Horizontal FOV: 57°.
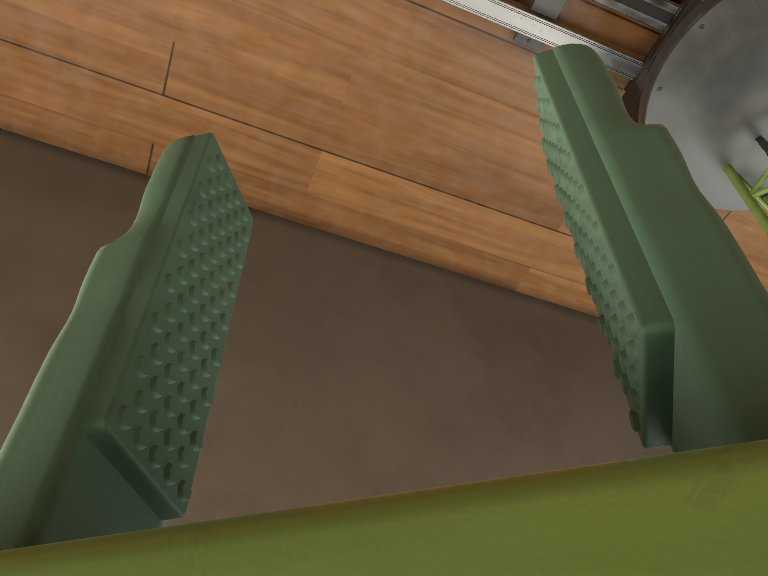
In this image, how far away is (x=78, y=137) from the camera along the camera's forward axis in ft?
5.301

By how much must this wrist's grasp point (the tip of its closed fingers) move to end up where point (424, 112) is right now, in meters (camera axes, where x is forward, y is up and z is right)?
(1.430, 0.360, 0.091)

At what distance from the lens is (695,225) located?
0.081 m

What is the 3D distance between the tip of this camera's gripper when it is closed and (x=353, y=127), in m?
1.494

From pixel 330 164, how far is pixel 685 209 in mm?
1612

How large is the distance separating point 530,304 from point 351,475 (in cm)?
82.5

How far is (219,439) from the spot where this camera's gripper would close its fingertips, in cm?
117.5

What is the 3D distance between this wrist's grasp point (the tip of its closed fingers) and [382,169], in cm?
154.9

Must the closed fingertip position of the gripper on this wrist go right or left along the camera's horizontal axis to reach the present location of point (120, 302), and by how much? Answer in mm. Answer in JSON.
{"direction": "left", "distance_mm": 37}

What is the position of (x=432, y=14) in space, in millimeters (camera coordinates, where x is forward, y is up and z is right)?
(1428, 557, 99)

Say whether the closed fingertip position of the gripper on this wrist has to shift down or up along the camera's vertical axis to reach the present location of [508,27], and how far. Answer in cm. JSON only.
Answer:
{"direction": "up", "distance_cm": 48.9}

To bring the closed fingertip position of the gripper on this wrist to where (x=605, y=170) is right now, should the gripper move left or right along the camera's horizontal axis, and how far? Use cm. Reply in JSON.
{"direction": "right", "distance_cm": 3.0}

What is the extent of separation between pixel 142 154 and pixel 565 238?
106.3 cm

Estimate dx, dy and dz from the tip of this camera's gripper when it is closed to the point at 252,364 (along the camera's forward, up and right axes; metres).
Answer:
(1.247, -0.185, -0.260)

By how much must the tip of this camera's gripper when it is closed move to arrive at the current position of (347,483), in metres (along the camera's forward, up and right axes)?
(1.134, -0.389, -0.066)

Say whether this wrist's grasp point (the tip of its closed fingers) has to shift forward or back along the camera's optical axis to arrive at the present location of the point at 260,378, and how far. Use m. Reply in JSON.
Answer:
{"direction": "forward", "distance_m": 1.230}

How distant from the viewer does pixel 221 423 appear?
126.5 cm

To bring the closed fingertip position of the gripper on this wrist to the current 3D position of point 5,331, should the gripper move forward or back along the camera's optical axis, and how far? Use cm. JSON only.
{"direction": "forward", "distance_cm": 108.8}

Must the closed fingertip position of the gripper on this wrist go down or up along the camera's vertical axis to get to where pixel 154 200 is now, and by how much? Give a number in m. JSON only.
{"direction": "down", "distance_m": 0.018}

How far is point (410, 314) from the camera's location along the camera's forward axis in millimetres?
1685
